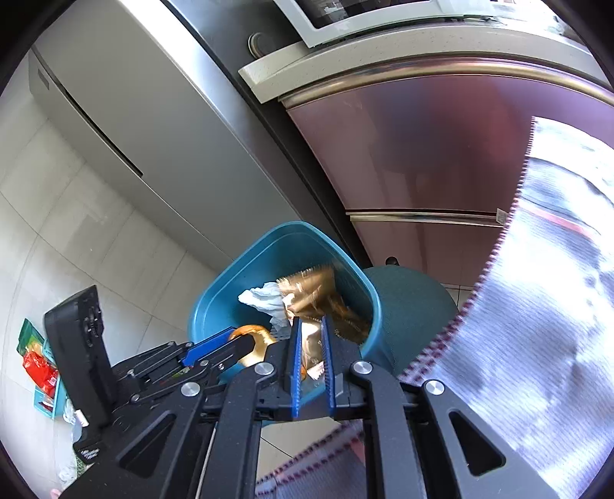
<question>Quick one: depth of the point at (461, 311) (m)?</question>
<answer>0.085 m</answer>
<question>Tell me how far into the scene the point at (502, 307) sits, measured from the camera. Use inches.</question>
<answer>2.9 in</answer>
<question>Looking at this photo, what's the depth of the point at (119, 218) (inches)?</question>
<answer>36.0 in</answer>
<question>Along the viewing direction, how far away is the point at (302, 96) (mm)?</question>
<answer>344 mm</answer>
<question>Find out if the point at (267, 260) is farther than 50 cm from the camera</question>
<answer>no</answer>
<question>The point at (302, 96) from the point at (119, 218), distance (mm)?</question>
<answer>1132 mm</answer>
